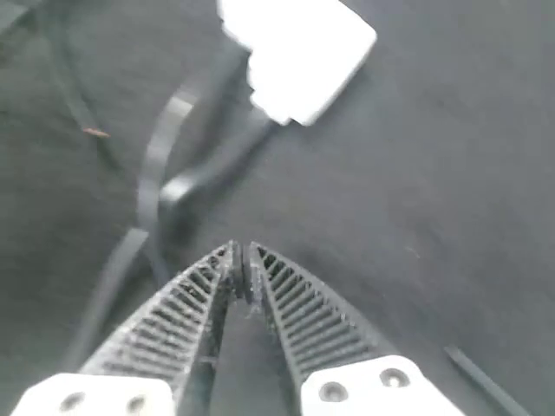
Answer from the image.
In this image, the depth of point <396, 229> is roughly 165 mm.
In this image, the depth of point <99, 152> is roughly 155 mm.
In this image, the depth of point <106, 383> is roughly 75 mm.
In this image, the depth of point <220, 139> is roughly 163 mm.
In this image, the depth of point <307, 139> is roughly 168 mm.
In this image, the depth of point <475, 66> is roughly 188 mm.
